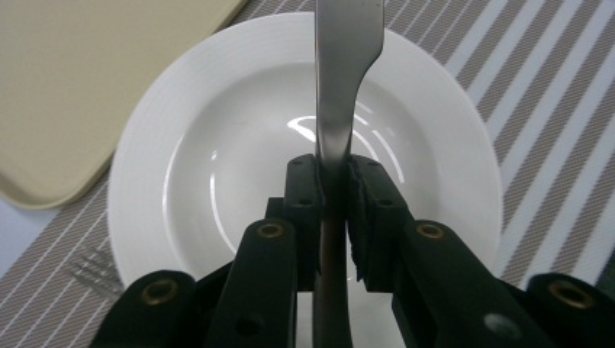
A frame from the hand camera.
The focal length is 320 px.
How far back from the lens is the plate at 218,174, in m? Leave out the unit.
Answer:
0.199
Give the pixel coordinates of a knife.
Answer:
343,80
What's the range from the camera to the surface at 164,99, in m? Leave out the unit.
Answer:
0.183
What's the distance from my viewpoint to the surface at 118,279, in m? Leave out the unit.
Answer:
0.195
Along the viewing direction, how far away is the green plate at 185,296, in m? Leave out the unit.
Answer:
Green plate not visible.
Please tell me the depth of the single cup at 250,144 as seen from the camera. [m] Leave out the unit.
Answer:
Not in frame.
